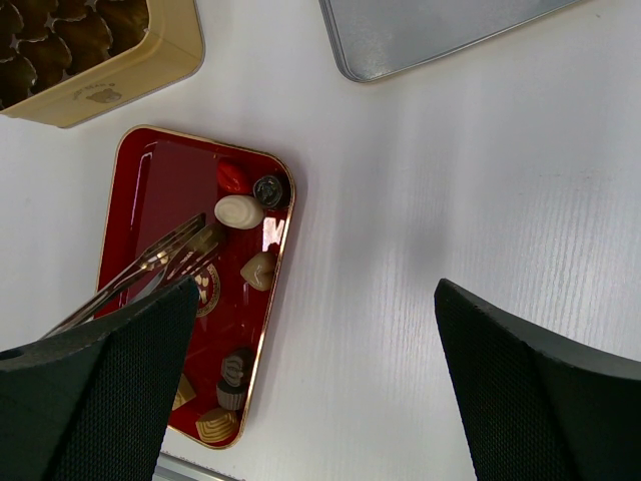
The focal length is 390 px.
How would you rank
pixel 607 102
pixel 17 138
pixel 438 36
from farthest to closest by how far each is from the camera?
pixel 17 138
pixel 438 36
pixel 607 102

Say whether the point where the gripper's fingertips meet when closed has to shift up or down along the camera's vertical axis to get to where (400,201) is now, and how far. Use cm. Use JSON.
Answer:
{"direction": "up", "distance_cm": 4.4}

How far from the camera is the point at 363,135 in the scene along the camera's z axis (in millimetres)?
275

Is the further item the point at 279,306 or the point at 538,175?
the point at 279,306

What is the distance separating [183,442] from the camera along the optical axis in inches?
13.77

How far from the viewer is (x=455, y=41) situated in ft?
0.815

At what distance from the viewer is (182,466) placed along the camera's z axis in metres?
0.352

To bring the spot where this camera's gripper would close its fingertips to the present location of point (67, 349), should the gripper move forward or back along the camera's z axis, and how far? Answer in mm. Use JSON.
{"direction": "back", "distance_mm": 68}

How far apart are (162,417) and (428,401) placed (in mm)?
207

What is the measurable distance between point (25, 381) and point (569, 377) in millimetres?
93

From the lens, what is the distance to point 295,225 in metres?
0.297

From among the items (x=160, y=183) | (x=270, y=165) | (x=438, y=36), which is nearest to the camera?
(x=438, y=36)

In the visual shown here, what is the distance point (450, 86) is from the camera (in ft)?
0.833

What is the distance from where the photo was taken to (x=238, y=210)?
295 millimetres

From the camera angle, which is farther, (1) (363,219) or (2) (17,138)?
(2) (17,138)

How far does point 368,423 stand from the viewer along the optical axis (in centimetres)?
29.0

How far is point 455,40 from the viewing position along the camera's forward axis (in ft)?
0.815

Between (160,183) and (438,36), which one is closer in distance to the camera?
(438,36)

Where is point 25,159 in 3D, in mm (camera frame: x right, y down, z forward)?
(-298, -81, 390)

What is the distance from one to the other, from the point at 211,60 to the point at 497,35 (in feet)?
0.686

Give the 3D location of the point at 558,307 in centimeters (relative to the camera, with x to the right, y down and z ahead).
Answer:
(14.7, 4.2, 24.3)

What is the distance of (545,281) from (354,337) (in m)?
0.133

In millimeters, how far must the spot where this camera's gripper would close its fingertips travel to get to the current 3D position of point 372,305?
141

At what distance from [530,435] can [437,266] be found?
18.8 centimetres

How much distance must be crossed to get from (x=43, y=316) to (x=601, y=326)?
0.484 m

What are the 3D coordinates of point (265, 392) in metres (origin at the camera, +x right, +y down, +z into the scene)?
(-0.046, 0.123, 0.317)

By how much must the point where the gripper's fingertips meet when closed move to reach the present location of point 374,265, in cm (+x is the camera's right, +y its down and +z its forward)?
(4.0, 0.0, 13.0)
